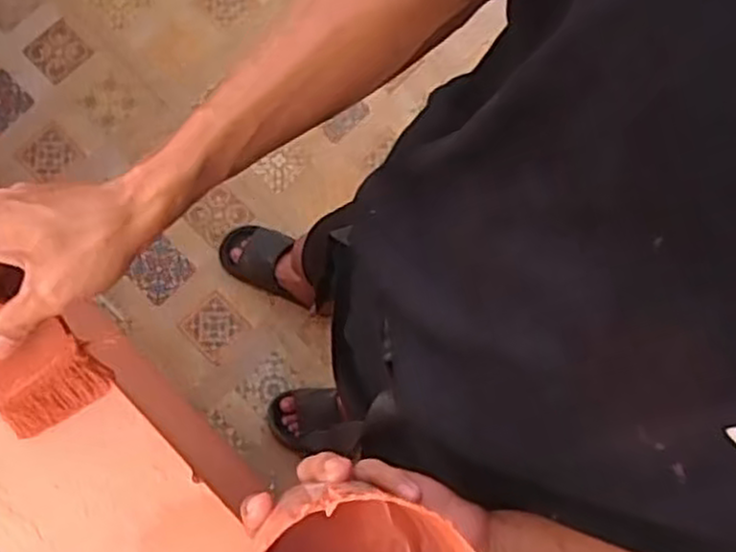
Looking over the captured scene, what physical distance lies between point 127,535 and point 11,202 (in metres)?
0.223

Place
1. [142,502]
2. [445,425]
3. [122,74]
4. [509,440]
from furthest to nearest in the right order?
[122,74] > [142,502] > [445,425] > [509,440]

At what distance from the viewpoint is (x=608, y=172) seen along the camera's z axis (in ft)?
0.960

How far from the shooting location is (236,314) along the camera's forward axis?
1.469 metres

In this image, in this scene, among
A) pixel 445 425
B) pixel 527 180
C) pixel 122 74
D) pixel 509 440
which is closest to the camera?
pixel 527 180

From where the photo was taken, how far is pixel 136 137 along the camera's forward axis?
5.198 ft

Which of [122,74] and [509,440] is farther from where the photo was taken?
[122,74]

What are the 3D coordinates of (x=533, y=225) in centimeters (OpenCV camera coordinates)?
(7.0, -2.1, 34.4)

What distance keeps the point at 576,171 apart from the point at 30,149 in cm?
145.9

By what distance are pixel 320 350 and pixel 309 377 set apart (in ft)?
0.196

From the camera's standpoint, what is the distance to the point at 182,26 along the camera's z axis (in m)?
1.606

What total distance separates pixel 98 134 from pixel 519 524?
137.9 centimetres

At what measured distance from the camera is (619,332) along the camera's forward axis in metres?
0.301

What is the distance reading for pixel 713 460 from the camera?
27.2 centimetres

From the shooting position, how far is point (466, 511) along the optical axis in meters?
0.417

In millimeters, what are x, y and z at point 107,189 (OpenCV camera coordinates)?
(-144, -47, 401)

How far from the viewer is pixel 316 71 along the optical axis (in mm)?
426

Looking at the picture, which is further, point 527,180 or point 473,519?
point 473,519

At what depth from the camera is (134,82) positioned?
5.114 ft

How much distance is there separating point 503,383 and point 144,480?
9.52 inches

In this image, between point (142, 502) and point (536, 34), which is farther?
point (142, 502)

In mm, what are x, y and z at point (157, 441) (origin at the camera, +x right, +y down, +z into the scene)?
(-139, 108, 472)

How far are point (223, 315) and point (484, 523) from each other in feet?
3.625
